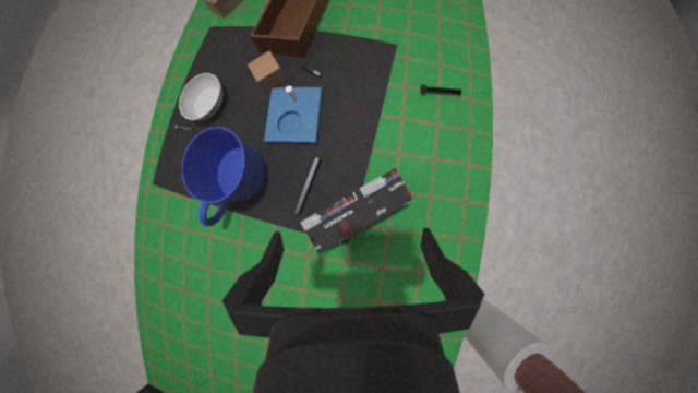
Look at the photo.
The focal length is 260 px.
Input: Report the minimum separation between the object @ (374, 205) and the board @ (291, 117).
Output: 7.5 cm
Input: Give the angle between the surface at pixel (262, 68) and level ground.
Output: 0 deg
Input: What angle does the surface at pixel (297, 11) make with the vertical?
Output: 90 deg
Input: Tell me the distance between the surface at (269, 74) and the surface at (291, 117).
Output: 6.1 cm
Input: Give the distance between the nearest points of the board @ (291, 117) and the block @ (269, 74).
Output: 0.6 cm
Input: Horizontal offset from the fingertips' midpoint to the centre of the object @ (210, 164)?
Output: 16.0 cm
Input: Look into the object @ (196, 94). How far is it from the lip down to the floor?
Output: 2.4 cm
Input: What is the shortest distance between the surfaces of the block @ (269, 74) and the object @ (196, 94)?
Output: 4.6 cm
